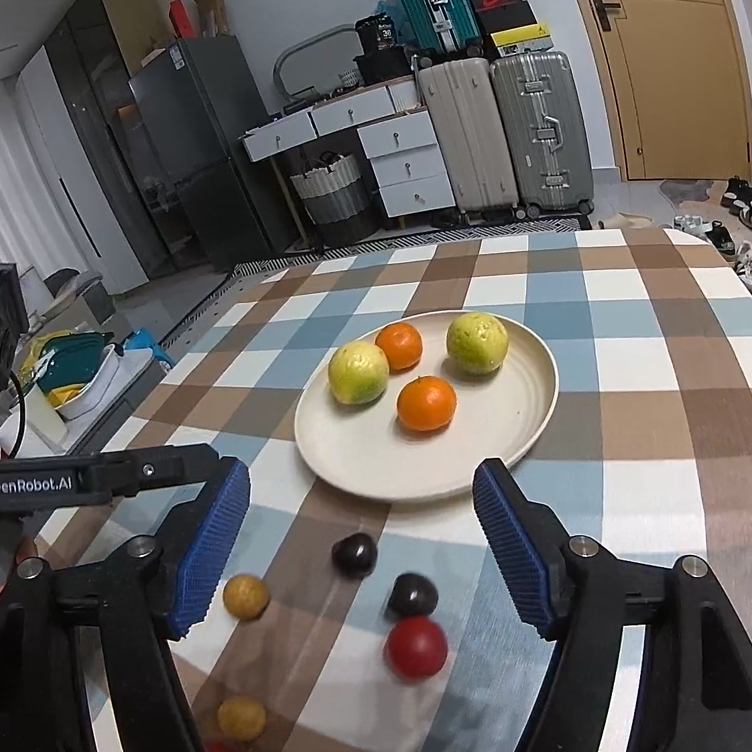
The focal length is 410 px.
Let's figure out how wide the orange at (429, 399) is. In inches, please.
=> 1.6 in
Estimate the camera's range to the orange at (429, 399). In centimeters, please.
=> 27.1 cm
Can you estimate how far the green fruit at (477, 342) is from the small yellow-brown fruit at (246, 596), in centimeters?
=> 22.7 cm
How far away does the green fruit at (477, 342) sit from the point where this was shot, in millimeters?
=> 289 mm
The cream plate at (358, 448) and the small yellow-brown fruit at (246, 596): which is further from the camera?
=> the cream plate
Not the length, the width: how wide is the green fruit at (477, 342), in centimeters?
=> 4.6 cm
